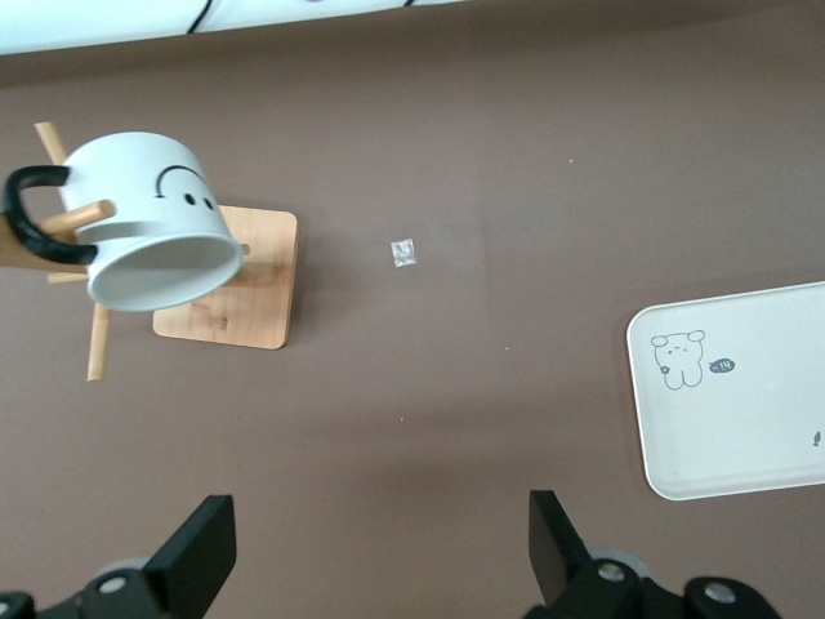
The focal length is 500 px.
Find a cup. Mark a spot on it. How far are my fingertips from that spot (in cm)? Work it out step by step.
Where the fingertips would meet: at (385, 504), depth ≈ 16.4 cm
Cup: at (168, 206), depth ≈ 31.6 cm
Forward = object depth - fingertip depth = 31.6 - 16.4 = 15.2 cm
Right of the fingertips ≈ -14.7 cm
Down from the fingertips ≈ -13.1 cm
Straight-line distance = √(forward² + right² + down²) = √(15.2² + (-14.7)² + (-13.1)²) = 24.9 cm
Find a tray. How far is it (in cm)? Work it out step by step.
Location: (728, 368)
Opposite edges: (723, 297), (748, 491)
Apparent size = √((748 - 723)² + (491 - 297)²) = 196 px
Actual size ≈ 22.0 cm
Distance = focal length · actual size / apparent size = 500 · 22.0 / 196 = 56.1 cm
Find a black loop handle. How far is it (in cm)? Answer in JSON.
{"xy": [21, 179], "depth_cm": 27.8}
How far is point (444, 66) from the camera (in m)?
0.572
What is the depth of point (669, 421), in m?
0.558
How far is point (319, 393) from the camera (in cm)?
58.4
